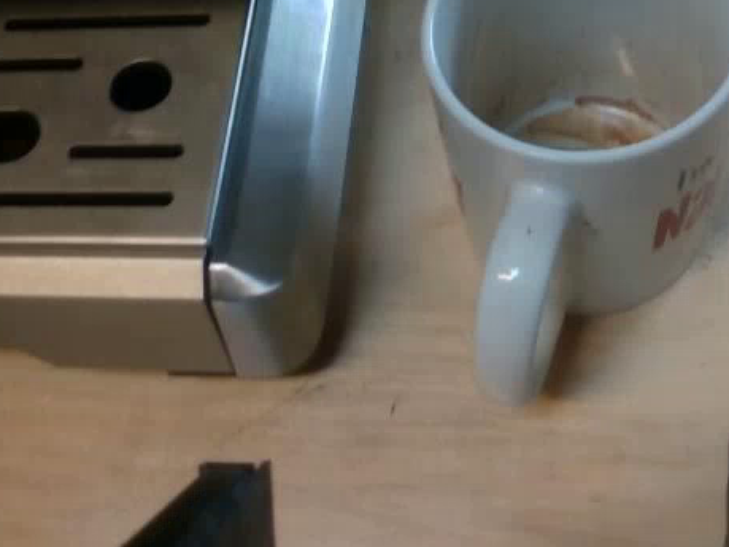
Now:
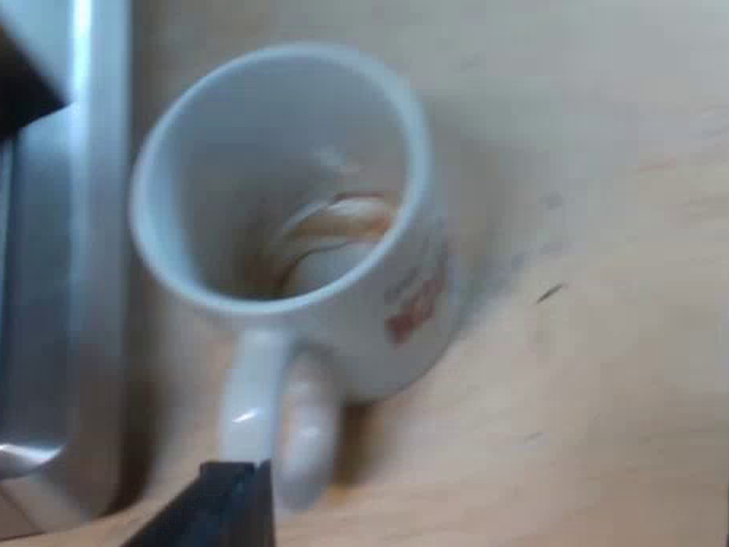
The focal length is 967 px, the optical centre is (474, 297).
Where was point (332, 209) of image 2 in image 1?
[582, 110]
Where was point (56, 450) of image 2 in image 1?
[271, 286]
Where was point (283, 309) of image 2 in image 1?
[579, 160]
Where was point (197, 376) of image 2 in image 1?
[406, 254]
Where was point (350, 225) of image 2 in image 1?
[598, 130]
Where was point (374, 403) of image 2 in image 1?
[595, 316]
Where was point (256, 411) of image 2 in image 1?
[521, 272]
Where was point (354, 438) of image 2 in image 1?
[566, 350]
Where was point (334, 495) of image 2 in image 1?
[540, 404]
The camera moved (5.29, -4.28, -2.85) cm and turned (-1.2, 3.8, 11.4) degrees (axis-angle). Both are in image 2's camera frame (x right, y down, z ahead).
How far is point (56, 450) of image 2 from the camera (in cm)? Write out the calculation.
Match in image 1: (271, 286)
Lens distortion: small
Corrected for the turn = (271, 286) rotated by (1.2, -3.8, -11.4) degrees = (203, 313)
Disparity in x = 203 − 56 = 147 px
Pixels from centre = 203 − 474 = -271 px
Depth = (focal length × move right − pixels from centre × move ahead) ÷ disparity = (967 × 5.29 − (-271) × (-2.85)) ÷ 147 = (5115.43 − 772.35) ÷ 147 = 4343.08 ÷ 147 = 29.5 cm
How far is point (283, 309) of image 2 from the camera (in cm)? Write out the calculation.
Match in image 1: (579, 160)
Lens distortion: small
Corrected for the turn = (579, 160) rotated by (1.2, -3.8, -11.4) degrees = (484, 128)
Disparity in x = 484 − 283 = 201 px
Pixels from centre = 484 − 474 = 10 px
Depth = (focal length × move right − pixels from centre × move ahead) ÷ disparity = (967 × 5.29 − 10 × (-2.85)) ÷ 201 = (5115.43 − (-28.5)) ÷ 201 = 5143.93 ÷ 201 = 25.6 cm
